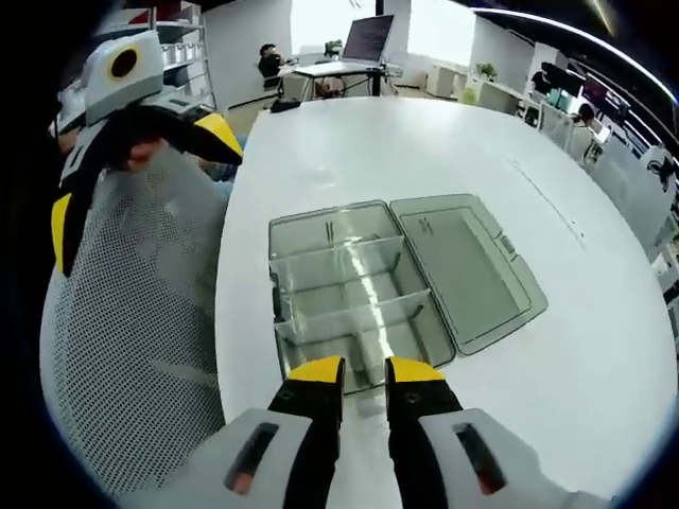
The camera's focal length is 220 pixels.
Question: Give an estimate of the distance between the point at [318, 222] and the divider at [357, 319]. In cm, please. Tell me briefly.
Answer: approx 10.4 cm

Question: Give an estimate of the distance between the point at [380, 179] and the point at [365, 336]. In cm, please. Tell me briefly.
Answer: approx 22.8 cm

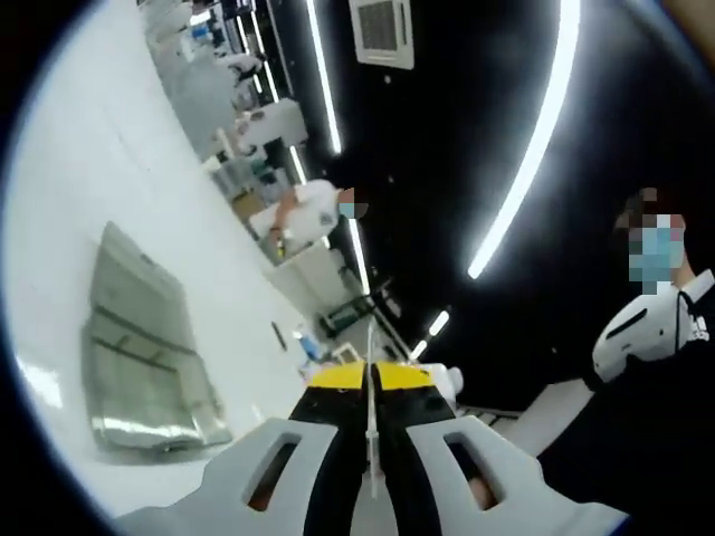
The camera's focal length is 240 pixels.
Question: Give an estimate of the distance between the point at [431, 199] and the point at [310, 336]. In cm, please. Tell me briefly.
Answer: approx 253.4 cm

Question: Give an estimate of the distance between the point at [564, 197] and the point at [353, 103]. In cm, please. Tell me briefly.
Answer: approx 319.5 cm

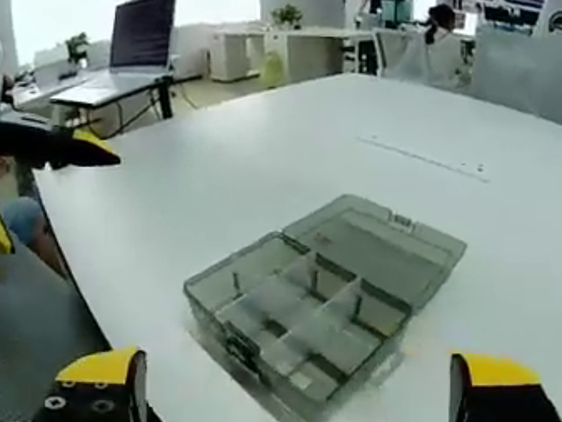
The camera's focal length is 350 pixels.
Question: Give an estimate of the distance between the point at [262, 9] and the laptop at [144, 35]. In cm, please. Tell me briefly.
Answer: approx 502.3 cm

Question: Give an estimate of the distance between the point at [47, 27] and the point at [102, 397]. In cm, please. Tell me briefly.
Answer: approx 479.6 cm

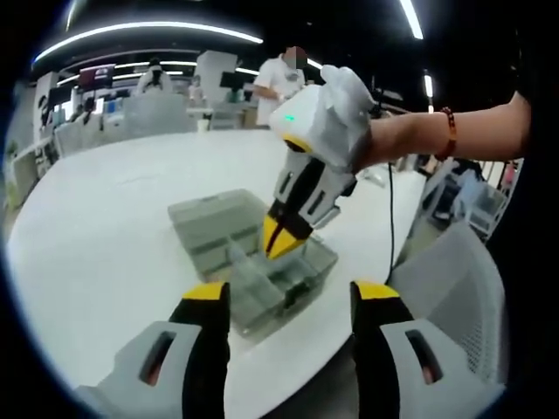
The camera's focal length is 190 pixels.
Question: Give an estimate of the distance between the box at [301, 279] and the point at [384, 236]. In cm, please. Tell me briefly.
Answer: approx 29.0 cm

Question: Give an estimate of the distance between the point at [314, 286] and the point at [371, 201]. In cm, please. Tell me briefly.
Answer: approx 42.2 cm

